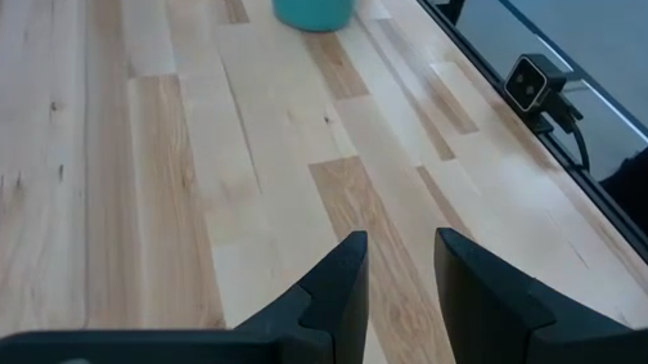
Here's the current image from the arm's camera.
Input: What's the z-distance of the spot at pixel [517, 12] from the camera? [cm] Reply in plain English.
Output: Along the camera's viewing axis, the spot at pixel [517, 12] is 226.4 cm out.
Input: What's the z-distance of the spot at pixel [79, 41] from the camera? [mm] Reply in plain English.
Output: The distance between the lens and the spot at pixel [79, 41] is 433 mm.
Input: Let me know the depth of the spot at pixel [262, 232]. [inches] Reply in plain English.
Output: From the lens, the spot at pixel [262, 232] is about 12.1 in away.
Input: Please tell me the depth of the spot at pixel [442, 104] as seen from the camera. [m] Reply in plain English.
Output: The estimated depth of the spot at pixel [442, 104] from the camera is 0.420 m.
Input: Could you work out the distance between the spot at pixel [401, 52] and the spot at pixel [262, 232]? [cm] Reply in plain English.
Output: Between the spot at pixel [401, 52] and the spot at pixel [262, 232], the distance is 28.4 cm.
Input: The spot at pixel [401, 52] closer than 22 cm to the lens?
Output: no
